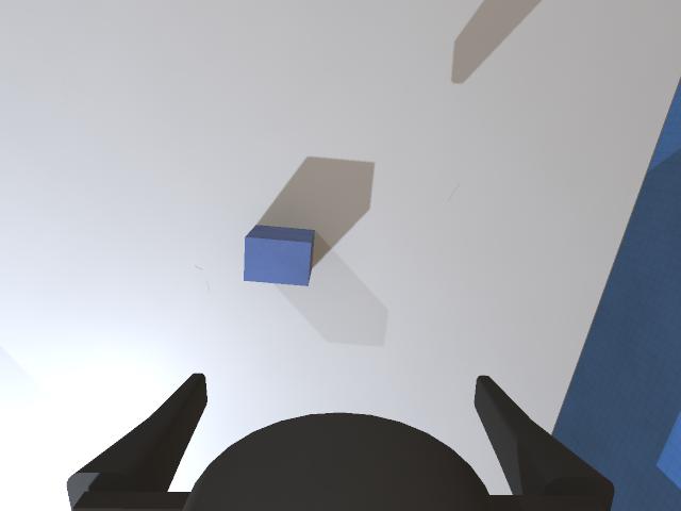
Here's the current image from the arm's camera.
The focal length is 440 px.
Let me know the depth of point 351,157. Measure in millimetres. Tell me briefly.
Somewhere near 223mm.

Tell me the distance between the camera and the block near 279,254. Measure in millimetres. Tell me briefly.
It's about 209mm away.

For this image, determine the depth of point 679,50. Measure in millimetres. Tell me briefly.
About 209mm from the camera.

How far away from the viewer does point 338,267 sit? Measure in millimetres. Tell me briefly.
Estimated at 239mm.

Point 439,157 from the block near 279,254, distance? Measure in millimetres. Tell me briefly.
About 94mm.

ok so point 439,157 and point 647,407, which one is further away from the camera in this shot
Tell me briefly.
The more distant is point 647,407.

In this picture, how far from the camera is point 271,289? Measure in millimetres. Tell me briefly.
243mm from the camera.

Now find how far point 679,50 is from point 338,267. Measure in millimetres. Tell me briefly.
approx 193mm

